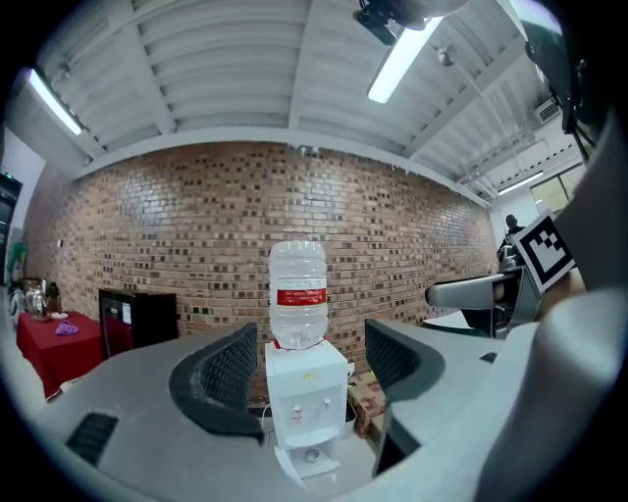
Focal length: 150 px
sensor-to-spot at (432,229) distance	1.59 meters
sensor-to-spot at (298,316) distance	0.51 meters
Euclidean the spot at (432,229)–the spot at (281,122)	2.29 meters
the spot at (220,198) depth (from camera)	1.05 meters
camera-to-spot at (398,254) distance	1.36 meters
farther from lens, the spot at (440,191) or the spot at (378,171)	the spot at (440,191)
